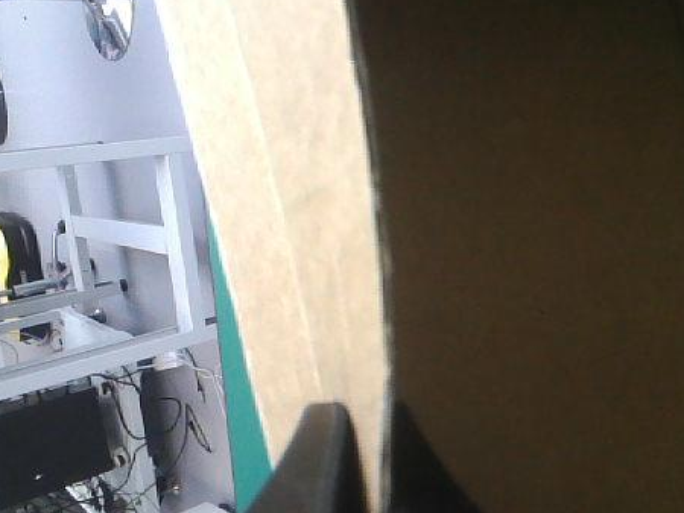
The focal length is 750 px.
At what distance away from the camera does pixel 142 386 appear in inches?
115.74

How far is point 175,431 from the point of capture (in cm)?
282.9

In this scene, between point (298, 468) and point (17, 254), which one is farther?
point (17, 254)

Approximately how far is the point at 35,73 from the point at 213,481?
1923 mm

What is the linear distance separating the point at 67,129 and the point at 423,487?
3.318m

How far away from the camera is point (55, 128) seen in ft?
10.626

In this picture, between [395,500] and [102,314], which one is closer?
[395,500]

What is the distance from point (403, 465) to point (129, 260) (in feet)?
9.416

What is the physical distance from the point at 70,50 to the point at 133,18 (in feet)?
1.882

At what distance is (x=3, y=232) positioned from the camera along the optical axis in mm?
3589

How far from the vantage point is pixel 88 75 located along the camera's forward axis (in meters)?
2.889

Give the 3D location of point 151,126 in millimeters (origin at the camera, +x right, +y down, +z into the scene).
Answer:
(-650, -444, 2581)

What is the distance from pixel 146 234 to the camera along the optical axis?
238.2 cm

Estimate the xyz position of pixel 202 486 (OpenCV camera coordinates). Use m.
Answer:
(-0.503, 0.835, 2.735)

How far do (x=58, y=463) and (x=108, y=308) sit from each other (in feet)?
2.051

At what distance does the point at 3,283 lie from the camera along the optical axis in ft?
11.780

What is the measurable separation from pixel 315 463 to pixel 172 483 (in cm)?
304.1

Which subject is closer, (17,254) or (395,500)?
(395,500)

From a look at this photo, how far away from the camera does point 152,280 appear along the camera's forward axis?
2716 millimetres

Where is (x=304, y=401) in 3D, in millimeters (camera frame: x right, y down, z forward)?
(-6, 23, 121)

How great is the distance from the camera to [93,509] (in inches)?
126.89
